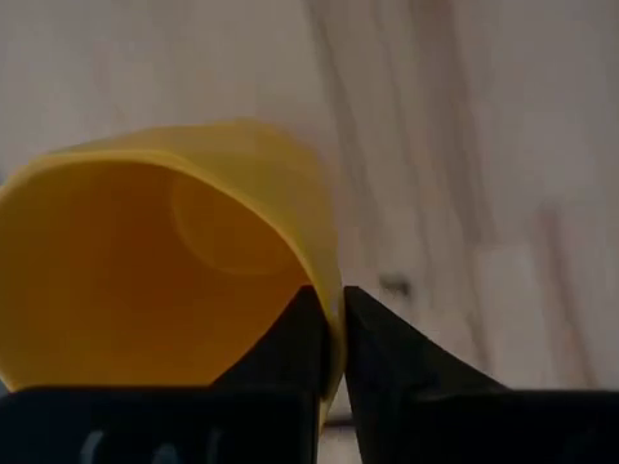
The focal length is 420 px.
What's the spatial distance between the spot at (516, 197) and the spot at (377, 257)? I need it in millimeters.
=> 112 mm.
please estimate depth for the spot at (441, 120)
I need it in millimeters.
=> 309 mm.
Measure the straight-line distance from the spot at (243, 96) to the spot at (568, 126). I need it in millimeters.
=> 240 mm.
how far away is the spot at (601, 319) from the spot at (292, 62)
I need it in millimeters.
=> 304 mm.
